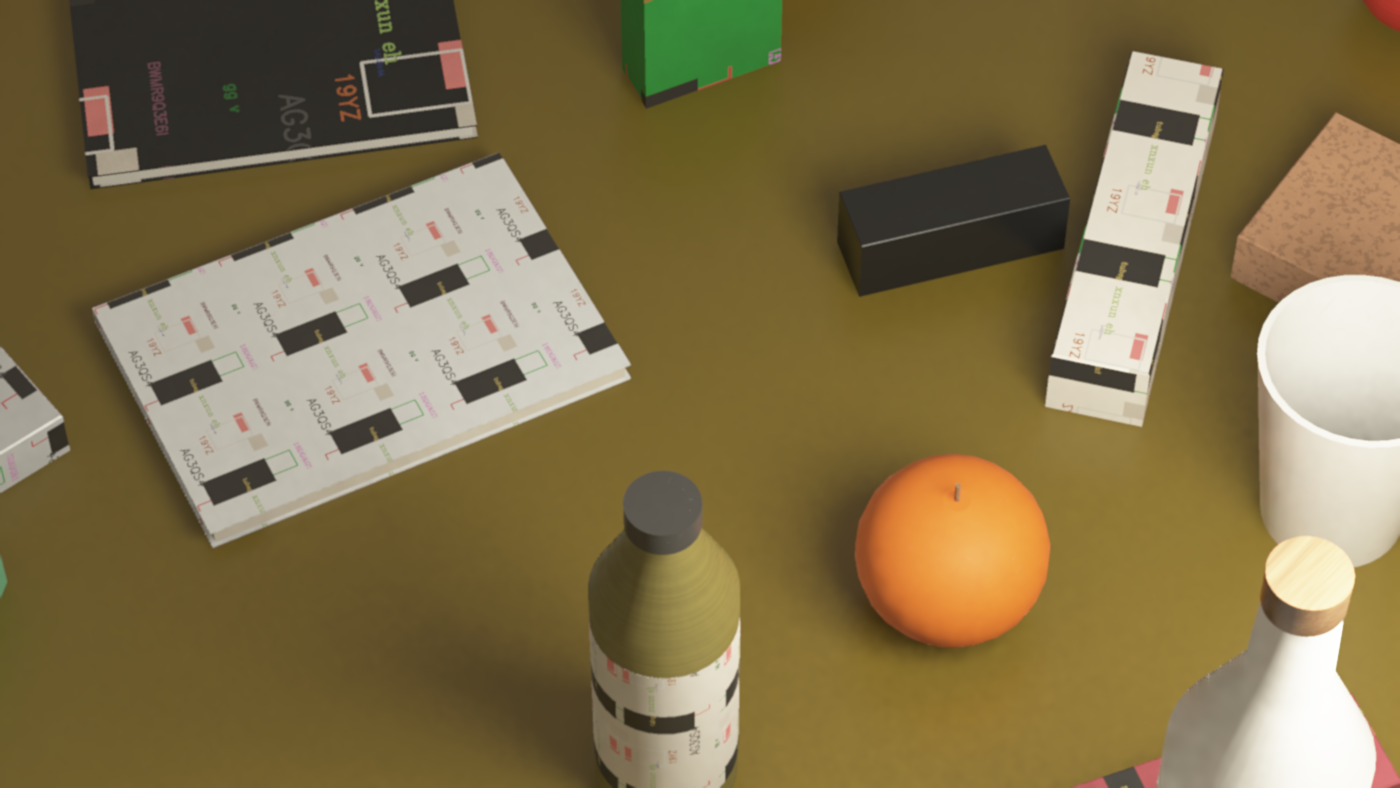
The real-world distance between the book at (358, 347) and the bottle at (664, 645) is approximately 0.30 meters.
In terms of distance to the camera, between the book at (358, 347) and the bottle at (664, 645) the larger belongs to the book.
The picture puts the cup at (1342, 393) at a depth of 1.70 meters.
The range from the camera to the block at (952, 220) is 1.76 meters.
